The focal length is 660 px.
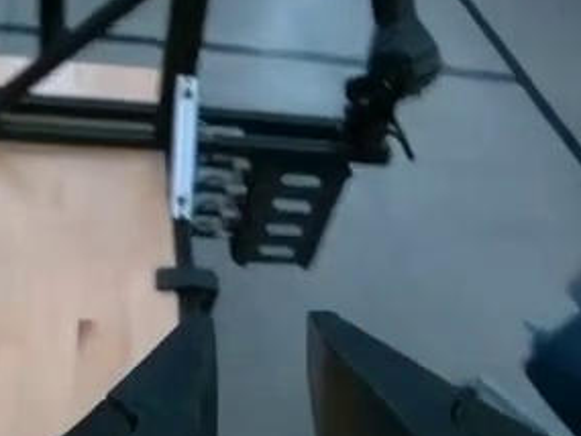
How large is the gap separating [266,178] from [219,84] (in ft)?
6.05

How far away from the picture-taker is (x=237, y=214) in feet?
2.94

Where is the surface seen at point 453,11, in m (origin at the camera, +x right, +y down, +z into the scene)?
(0.838, -1.086, 3.612)

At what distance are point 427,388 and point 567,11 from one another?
4314mm

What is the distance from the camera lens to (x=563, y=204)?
8.266 ft

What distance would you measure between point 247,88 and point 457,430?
262.9 cm

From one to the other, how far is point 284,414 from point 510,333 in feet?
2.48

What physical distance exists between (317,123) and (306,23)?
2362mm

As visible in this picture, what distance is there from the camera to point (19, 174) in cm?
69.6

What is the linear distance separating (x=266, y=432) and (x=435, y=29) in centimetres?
246.5

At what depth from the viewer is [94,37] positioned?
0.67 meters

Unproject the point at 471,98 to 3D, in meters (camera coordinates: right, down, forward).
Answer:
(0.754, -0.506, 2.932)

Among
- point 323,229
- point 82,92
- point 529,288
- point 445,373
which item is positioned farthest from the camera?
point 529,288

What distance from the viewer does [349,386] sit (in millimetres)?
85

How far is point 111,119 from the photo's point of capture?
2.616 ft

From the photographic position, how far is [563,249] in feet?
7.63

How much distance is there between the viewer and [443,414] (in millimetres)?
73

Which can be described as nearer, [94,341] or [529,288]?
[94,341]

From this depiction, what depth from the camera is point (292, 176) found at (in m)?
0.85

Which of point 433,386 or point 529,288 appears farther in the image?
point 529,288

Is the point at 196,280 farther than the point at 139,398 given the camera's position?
Yes

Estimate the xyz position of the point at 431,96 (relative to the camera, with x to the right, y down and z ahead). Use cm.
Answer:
(57.2, -50.6, 286.2)

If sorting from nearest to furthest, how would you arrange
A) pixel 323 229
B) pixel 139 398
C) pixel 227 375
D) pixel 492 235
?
pixel 139 398, pixel 323 229, pixel 227 375, pixel 492 235
